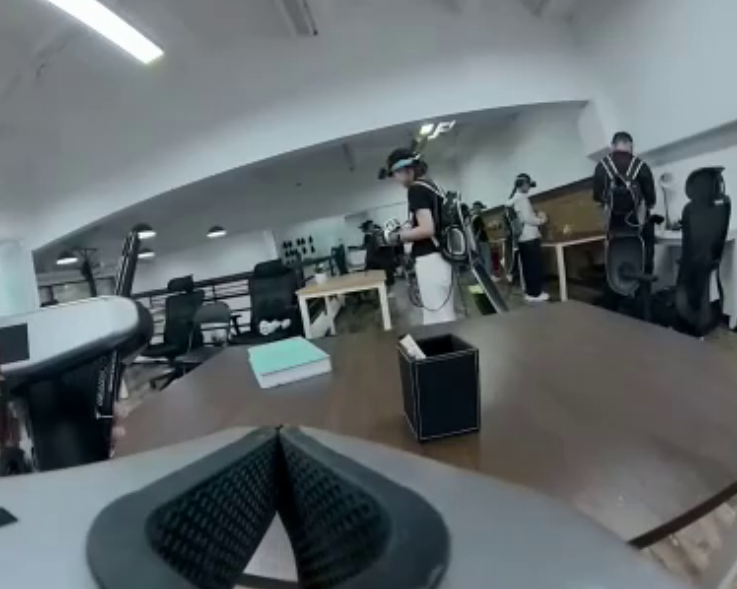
1. How far is the pen holder located at column 440, row 389 from me, looking through this camera in cm? Digits only.
38
2. How far is the spot at column 215, row 243 from me, looking through this camera in cm? Digits only.
495
3. How far is the spot at column 8, row 280 from me, looking through this camera in cm? Digits only.
248
4. How far is the spot at column 201, row 298 from me, looking through this camera in cm? Digits only.
277
5. How far is the spot at column 24, row 274 from me, looking through this camera in cm? Digits only.
275
6. How far is the spot at column 34, row 150 from me, looking through this camera in cm? Digits only.
236
7. I want the depth gap: how far behind the spot at column 438, row 52 is the spot at column 525, row 138 in cm? Digits only.
166
8. Checking: how far is the spot at column 215, row 243 from the pen holder located at column 440, row 389 in cm? Digits only.
550
